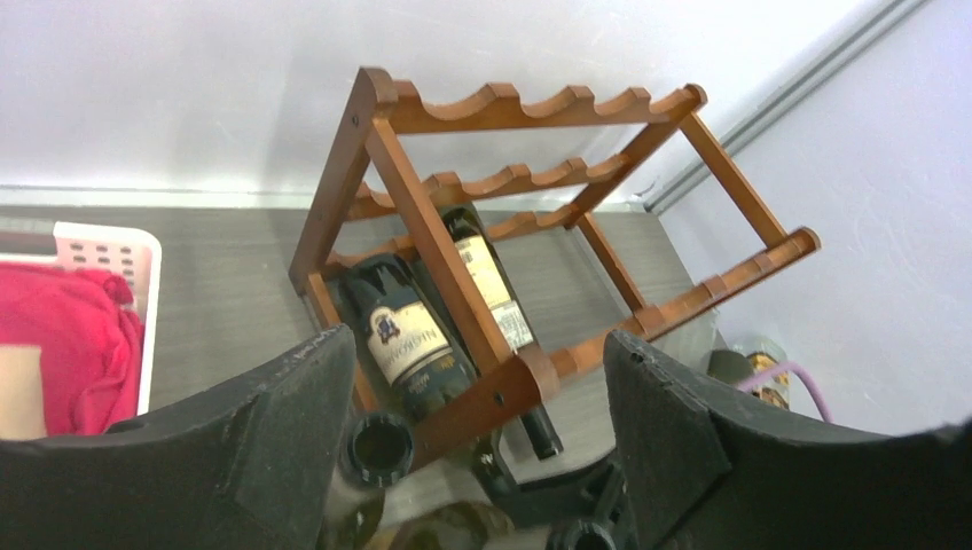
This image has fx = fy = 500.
> Assuming they are the same real size, which would fill more of this camera's frame, the bottle seen at (376, 449) or the scalloped rail seen at (515, 180)?
(A) the bottle
(B) the scalloped rail
A
> Applying a synthetic depth-of-field filter focused right near the lens, which would lose more detail, the scalloped rail seen at (515, 180) or the bottle seen at (376, 449)?
(A) the scalloped rail
(B) the bottle
A
